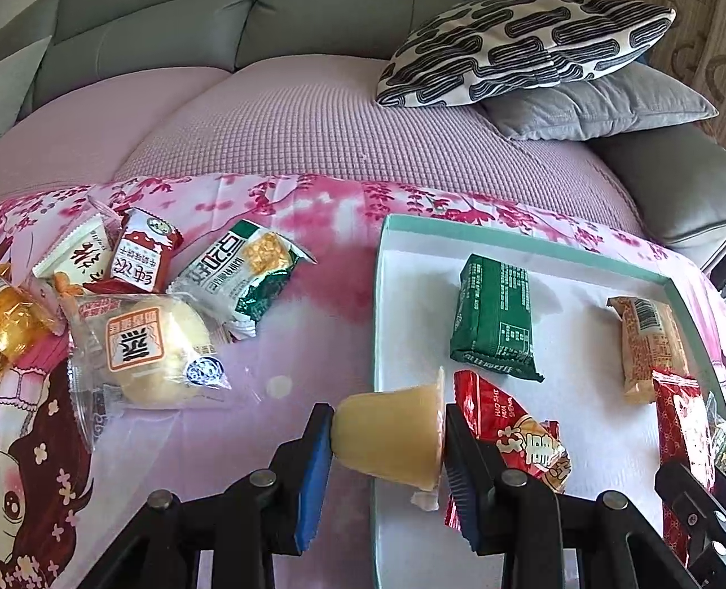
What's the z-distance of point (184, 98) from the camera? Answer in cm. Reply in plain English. The camera sees point (184, 98) at a depth of 53.2 centimetres.
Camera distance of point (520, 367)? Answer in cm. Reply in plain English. Looking through the camera, point (520, 367) is about 17.2 centimetres away.
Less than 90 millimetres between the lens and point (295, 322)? Nope
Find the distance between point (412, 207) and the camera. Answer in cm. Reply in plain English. From where the picture was taken, point (412, 207) is about 27.8 centimetres away.
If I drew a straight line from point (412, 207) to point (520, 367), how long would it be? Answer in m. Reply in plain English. Taking depth into account, point (412, 207) and point (520, 367) are 0.160 metres apart.
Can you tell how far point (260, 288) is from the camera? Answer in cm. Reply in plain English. The camera sees point (260, 288) at a depth of 19.1 centimetres.
